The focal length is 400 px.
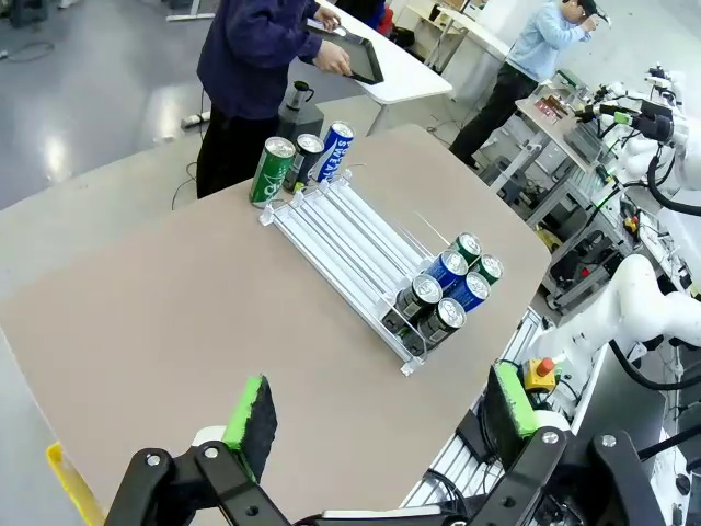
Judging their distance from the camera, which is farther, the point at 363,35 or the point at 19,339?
the point at 363,35

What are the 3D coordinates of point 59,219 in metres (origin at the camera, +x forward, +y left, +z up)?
(1.430, 1.293, 0.213)

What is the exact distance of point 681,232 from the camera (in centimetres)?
184.7

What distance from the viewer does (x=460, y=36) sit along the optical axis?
3963mm

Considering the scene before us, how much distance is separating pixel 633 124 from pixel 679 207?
20.3 cm

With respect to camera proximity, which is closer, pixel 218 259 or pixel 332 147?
pixel 218 259

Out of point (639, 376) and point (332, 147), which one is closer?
point (332, 147)

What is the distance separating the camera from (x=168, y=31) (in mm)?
2643

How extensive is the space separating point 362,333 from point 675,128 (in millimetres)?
821

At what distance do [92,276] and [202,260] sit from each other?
18.0 cm

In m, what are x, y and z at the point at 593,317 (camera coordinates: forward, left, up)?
(0.864, -0.615, -0.126)

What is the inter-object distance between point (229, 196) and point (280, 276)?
7.36 inches

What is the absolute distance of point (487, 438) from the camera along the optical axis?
2.568 feet

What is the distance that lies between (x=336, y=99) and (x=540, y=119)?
1.61 meters

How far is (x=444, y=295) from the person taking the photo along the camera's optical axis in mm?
658

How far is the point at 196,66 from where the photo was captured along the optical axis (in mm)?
2479

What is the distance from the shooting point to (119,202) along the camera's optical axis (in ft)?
5.33

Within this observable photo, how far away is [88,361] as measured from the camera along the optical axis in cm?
44.3

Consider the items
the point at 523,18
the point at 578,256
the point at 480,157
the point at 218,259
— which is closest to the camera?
the point at 218,259

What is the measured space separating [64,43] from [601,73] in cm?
505.7

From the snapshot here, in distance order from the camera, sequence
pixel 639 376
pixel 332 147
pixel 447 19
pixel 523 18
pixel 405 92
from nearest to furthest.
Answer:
pixel 332 147, pixel 639 376, pixel 405 92, pixel 523 18, pixel 447 19

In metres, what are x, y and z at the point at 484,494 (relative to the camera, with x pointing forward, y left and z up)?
(0.709, -0.286, -0.481)

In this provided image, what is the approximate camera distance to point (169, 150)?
1923mm
